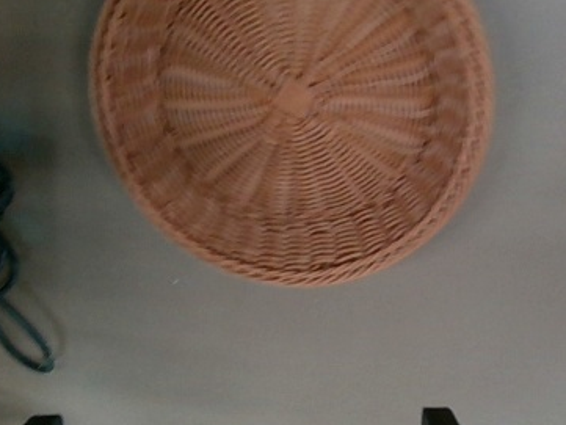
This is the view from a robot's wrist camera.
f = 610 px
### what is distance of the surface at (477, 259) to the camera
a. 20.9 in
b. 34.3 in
a

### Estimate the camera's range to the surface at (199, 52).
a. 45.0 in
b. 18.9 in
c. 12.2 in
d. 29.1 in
b

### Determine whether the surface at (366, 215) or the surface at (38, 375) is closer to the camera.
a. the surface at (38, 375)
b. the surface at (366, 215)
b

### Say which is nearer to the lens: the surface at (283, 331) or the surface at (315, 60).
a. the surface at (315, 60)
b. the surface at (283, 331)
a

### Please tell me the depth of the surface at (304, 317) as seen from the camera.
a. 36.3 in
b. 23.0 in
b

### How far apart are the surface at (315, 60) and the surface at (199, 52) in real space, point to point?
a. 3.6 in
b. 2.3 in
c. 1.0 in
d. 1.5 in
a

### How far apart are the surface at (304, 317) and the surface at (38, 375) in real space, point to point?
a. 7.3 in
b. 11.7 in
b

